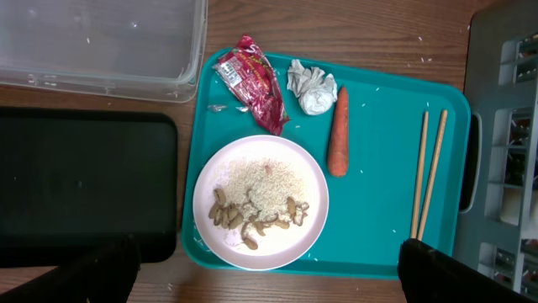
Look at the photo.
fingertips to the red wrapper (centimeters) ... left by 3, up by 1 and forward by 31
fingertips → the carrot (centimeters) ... 31
gripper lateral delta to the teal tray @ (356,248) (centimeters) ... right by 13
fingertips to the plate @ (284,243) (centimeters) ... 31
